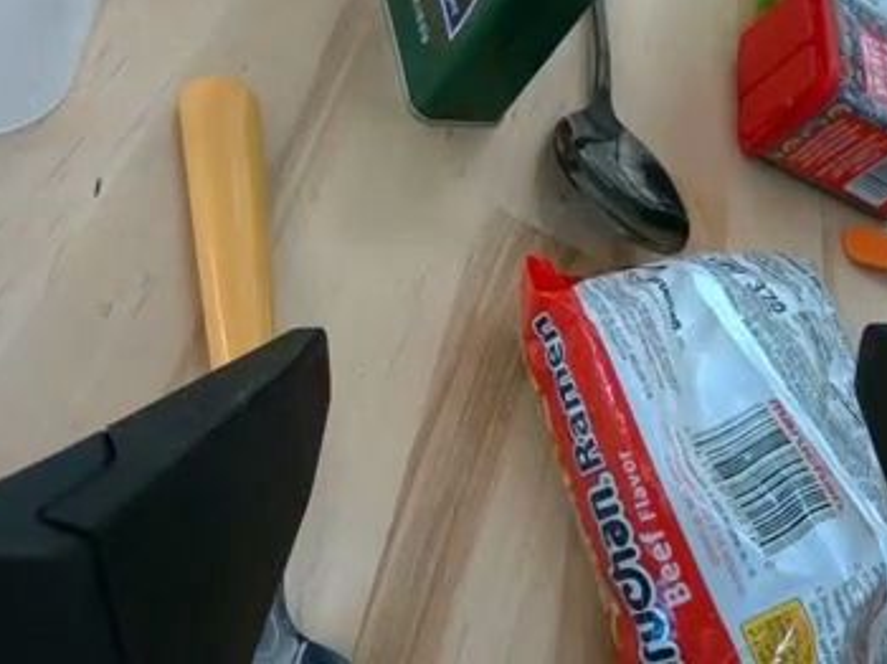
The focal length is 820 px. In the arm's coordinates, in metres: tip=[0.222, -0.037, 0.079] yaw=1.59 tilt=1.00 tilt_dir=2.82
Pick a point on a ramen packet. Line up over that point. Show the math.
Ramen packet: at (718, 449)
Where the gripper would land: (362, 512)
Gap right in the image ~ 0.069 m
Gap up in the image ~ 0.013 m
Image right, in the arm's axes = (cos(yaw), sin(yaw)) = (cos(1.59), sin(1.59)) = (-0.019, 1.000)
Image up, in the arm's axes = (-sin(yaw), cos(yaw)) = (-1.000, -0.019)
Move = gap right * image right + gap up * image up = 0.069 * (-0.019, 1.000) + 0.013 * (-1.000, -0.019) = (-0.014, 0.069) m
Goal = tip + move = (0.222, -0.037) + (-0.014, 0.069) = (0.208, 0.032) m
Length of the move = sqrt((-0.014)**2 + 0.069**2) = 0.070 m
Lined up to begin with (within 0.02 m)? 0.070 >= 0.02, so no
